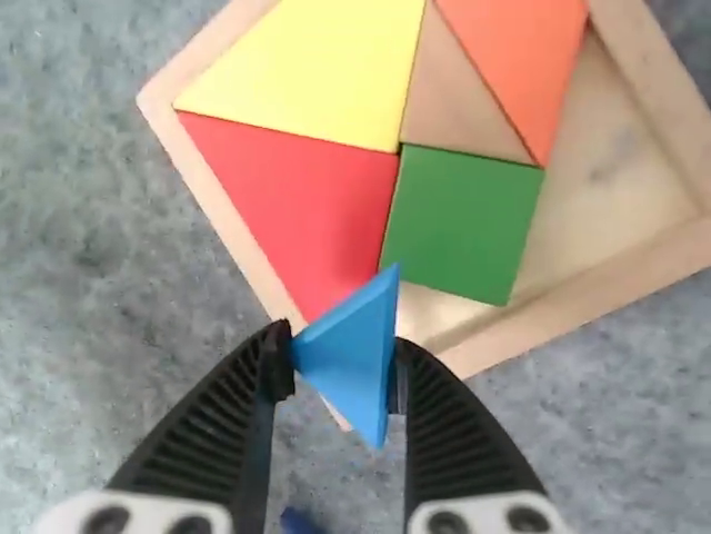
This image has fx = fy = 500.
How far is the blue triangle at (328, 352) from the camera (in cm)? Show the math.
Physical span ~ 2.5 cm
Edge pixels: (293, 350), (394, 357)
Span in the image = sqrt((394 - 293)**2 + (357 - 350)**2) = 101 px
Depth = focal length * physical span / span in the image = 500 * 2.5 / 101 = 12.4 cm
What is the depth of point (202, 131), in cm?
17.5
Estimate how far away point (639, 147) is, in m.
0.14
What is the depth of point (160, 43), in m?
0.19
